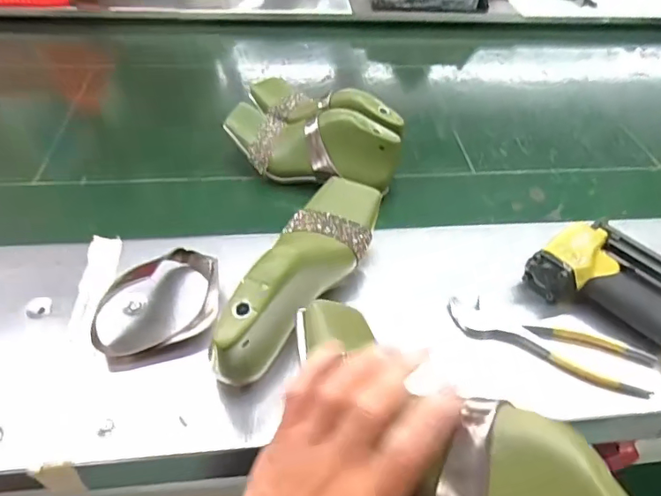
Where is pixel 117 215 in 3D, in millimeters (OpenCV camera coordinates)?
(-523, -80, 1260)

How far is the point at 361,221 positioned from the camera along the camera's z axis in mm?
524

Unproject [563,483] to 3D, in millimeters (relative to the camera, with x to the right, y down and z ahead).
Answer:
(110, 111, 235)

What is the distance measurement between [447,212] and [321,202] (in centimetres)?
24.2

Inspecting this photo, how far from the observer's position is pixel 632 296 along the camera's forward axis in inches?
20.11

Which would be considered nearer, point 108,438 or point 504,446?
point 504,446

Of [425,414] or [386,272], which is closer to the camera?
[425,414]

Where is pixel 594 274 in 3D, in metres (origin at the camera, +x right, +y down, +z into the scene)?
(0.271, 0.027, 0.511)

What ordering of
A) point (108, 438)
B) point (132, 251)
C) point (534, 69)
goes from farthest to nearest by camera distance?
point (534, 69)
point (132, 251)
point (108, 438)

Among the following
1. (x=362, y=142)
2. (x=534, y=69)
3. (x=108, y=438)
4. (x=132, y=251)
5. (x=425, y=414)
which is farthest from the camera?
(x=534, y=69)

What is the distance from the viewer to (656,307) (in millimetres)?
499

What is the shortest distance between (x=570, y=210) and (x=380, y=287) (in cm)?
33.0

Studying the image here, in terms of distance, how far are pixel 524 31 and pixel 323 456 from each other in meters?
1.200

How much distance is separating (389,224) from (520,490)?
1.640 feet

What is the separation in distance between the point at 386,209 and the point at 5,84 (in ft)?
3.425

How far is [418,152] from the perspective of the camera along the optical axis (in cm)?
79.5

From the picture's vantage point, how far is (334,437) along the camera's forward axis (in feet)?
0.860

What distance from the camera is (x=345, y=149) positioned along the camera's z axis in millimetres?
659

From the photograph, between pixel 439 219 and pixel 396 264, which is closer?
pixel 396 264

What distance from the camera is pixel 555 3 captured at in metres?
1.222

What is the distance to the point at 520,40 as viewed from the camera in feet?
3.838

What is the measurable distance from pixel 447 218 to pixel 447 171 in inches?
3.73

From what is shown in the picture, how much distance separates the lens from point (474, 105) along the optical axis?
88.1cm
